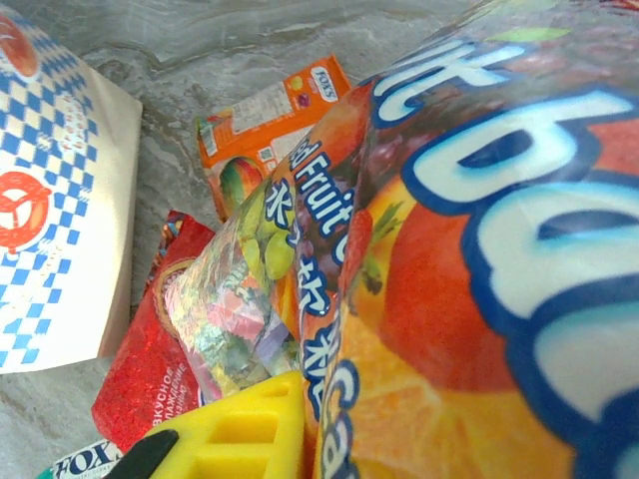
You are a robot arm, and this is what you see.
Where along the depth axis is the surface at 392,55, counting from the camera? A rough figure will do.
about 37 cm
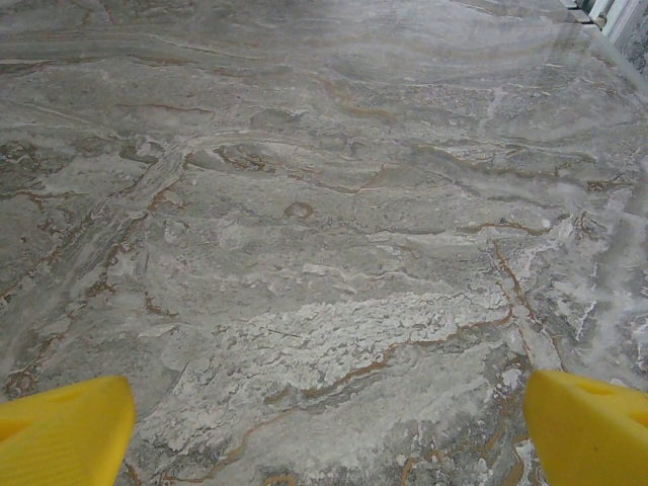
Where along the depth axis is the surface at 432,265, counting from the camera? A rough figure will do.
about 18 cm
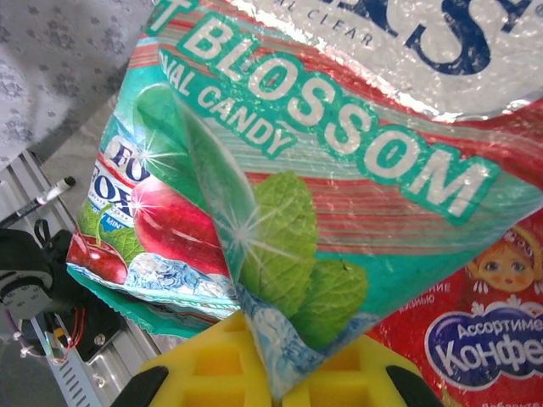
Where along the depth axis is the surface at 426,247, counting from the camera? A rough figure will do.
about 6 cm
